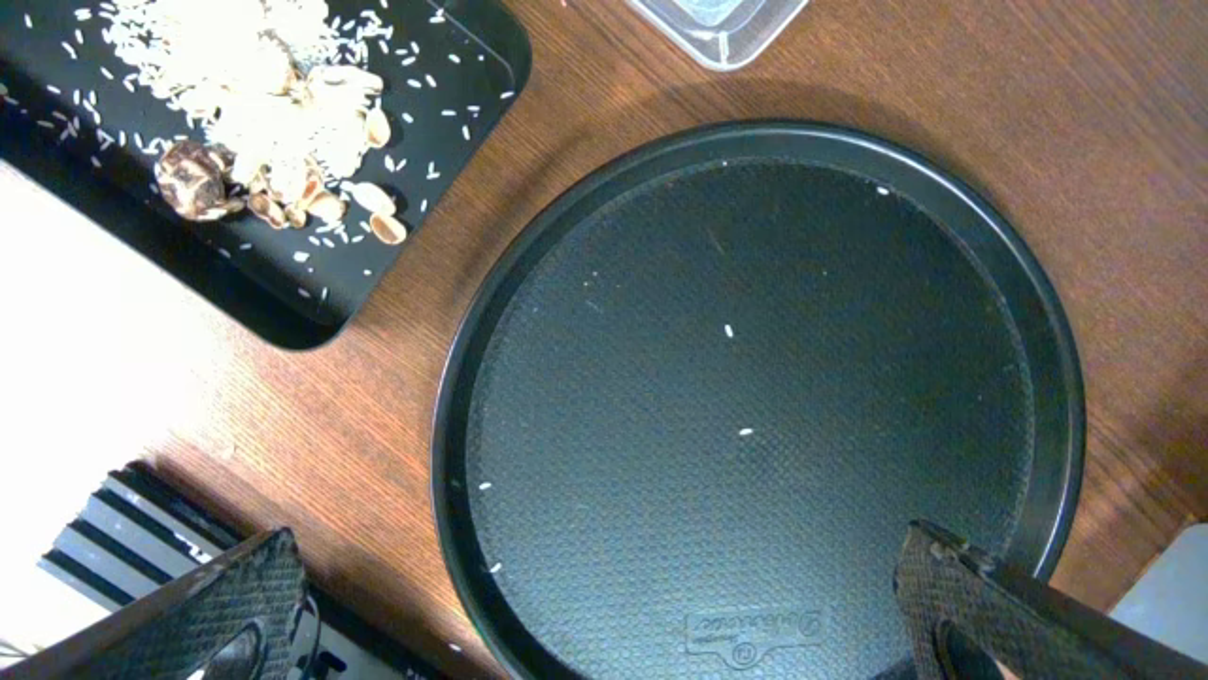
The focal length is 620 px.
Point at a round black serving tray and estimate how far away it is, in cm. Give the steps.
Position in the image: (623, 284)
Edge pixels: (440, 401), (1080, 401)
Span in the image = 1080 - 440 = 640 px
True span: about 35.9 cm
Depth = focal length * true span / span in the image = 620 * 35.9 / 640 = 34.8 cm
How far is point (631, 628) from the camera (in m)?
0.354
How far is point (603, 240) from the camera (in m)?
0.327
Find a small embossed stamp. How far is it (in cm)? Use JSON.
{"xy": [755, 624], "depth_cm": 36.1}
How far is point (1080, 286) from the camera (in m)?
0.361
